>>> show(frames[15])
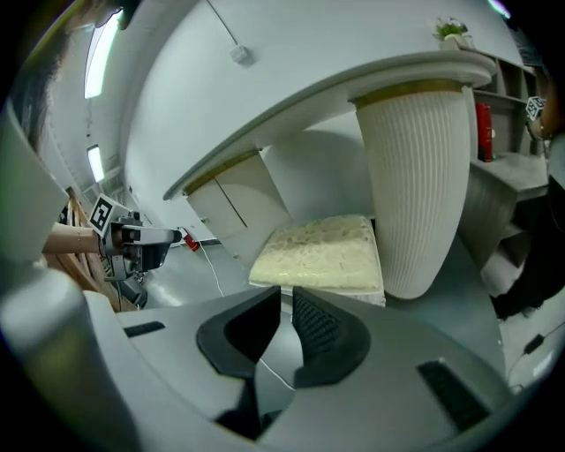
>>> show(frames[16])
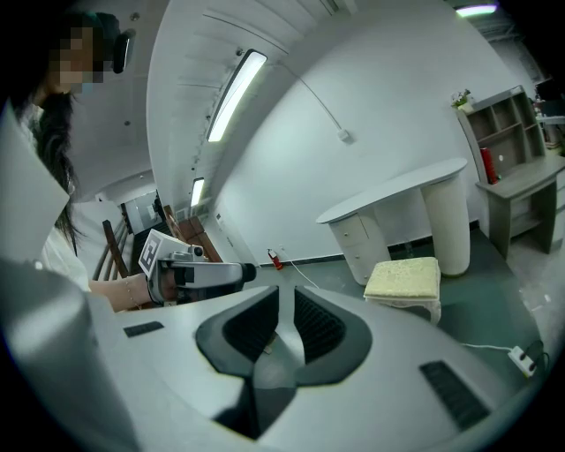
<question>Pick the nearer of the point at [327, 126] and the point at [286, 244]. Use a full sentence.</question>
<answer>Comparing the point at [327, 126] and the point at [286, 244], the smaller distance from the camera belongs to the point at [327, 126].</answer>
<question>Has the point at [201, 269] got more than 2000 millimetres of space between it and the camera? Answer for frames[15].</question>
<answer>nope</answer>
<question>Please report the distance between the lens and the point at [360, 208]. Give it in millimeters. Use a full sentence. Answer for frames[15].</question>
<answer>The distance between the lens and the point at [360, 208] is 735 millimetres.</answer>
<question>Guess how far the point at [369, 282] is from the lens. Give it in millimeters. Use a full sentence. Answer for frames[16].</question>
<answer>The camera sees the point at [369, 282] at a depth of 611 millimetres.</answer>
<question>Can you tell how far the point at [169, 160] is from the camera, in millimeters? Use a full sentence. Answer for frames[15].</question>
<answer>The camera depth at the point at [169, 160] is 1060 millimetres.</answer>
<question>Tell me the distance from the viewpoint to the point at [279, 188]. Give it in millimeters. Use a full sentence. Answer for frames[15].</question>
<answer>Seen from the camera, the point at [279, 188] lies at a depth of 821 millimetres.</answer>
